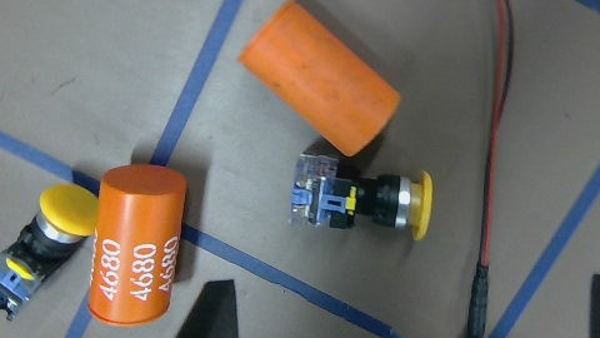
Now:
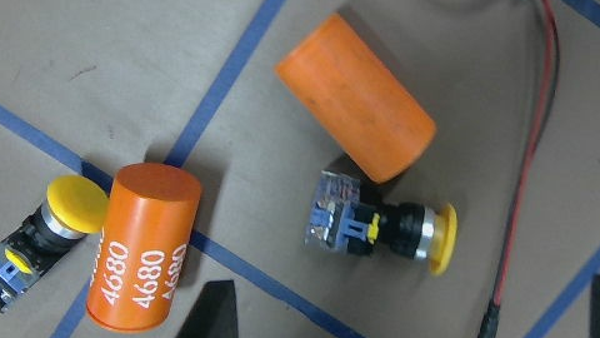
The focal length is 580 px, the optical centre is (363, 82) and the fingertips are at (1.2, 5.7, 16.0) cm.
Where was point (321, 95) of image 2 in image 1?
[285, 78]
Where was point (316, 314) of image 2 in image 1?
[313, 294]
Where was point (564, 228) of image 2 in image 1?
[540, 183]
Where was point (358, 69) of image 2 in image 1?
[316, 48]
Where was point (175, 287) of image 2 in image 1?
[172, 280]
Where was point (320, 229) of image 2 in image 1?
[301, 208]
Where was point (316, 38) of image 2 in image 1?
[273, 23]
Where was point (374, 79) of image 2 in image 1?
[333, 56]
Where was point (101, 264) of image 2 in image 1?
[97, 263]
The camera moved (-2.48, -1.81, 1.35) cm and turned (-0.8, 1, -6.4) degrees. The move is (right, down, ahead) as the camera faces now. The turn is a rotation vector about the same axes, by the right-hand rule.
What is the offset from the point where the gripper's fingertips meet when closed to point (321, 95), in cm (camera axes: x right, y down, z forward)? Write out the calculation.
Match in image 1: (285, 78)
Lens distortion: small
Corrected for the turn = (285, 78) rotated by (0.8, -1, 6.4) degrees = (276, 61)
Disparity in x = 276 − 321 = -45 px
Pixels from centre = 276 − 363 = -87 px
Depth = (focal length × move right − pixels from centre × move ahead) / disparity = (580 × (-2.48) − (-87) × 1.35) / (-45) = (-1438.4 − (-117.45)) / (-45) = -1320.95 / (-45) = 29.4 cm
Right of the camera = (x − centre x) × depth / focal length = (321 − 363) × 29.4 / 580 = -2.1 cm
Down from the camera = (y − centre y) × depth / focal length = (95 − 82) × 29.4 / 580 = 0.7 cm
Offset = (right, down, depth) − fingertips = (-2.1, 0.7, 29.4) − (1.2, 5.7, 16.0) = (-3.3, -5.0, 13.4) cm
Would the fingertips close on that exact spot? no
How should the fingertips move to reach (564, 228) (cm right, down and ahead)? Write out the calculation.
Match in image 1: (540, 183)
Lens distortion: small
Corrected for the turn = (540, 183) rotated by (0.8, -1, 6.4) degrees = (517, 193)
Disparity in x = 517 − 564 = -47 px
Pixels from centre = 517 − 363 = 154 px
Depth = (focal length × move right − pixels from centre × move ahead) / disparity = (580 × (-2.48) − 154 × 1.35) / (-47) = (-1438.4 − 207.9) / (-47) = -1646.3 / (-47) = 35.0 cm
Right of the camera = (x − centre x) × depth / focal length = (564 − 363) × 35.0 / 580 = 12.1 cm
Down from the camera = (y − centre y) × depth / focal length = (228 − 82) × 35.0 / 580 = 8.8 cm
Offset = (right, down, depth) − fingertips = (12.1, 8.8, 35.0) − (1.2, 5.7, 16.0) = (10.9, 3.1, 19.0) cm
Would the fingertips close on that exact spot? no
